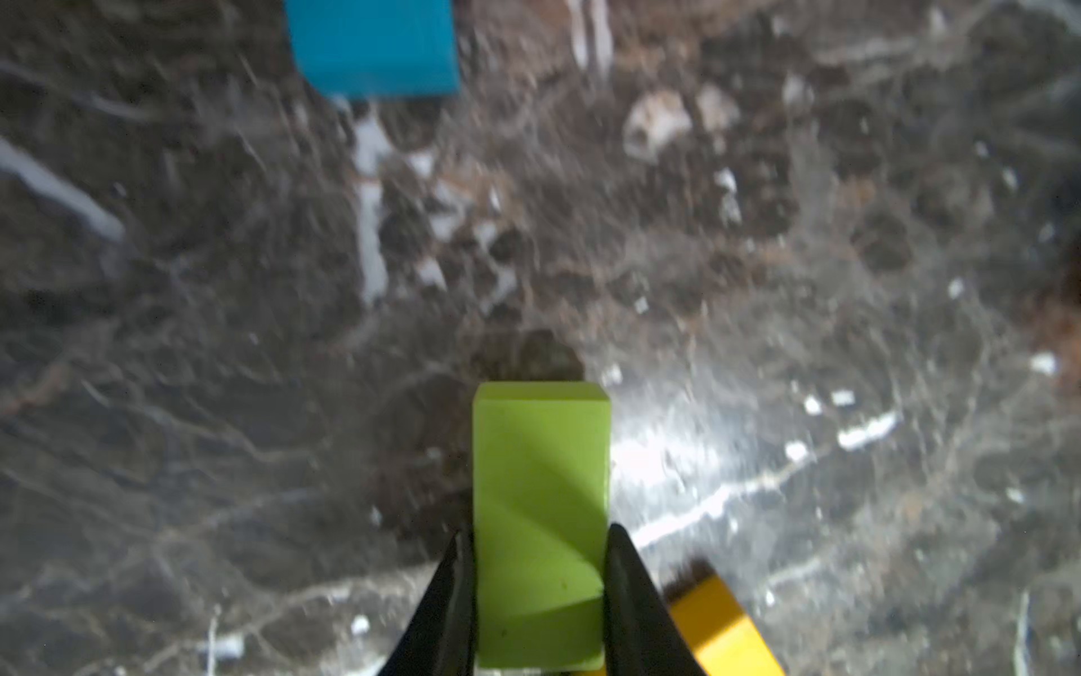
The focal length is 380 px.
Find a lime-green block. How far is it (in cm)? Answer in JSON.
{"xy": [542, 426], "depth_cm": 8.1}
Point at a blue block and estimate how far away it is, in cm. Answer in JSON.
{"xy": [369, 48], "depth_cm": 6.9}
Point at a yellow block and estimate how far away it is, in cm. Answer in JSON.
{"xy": [722, 637], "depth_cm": 9.9}
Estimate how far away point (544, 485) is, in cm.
8.2
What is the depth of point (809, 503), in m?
0.113
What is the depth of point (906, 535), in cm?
11.8
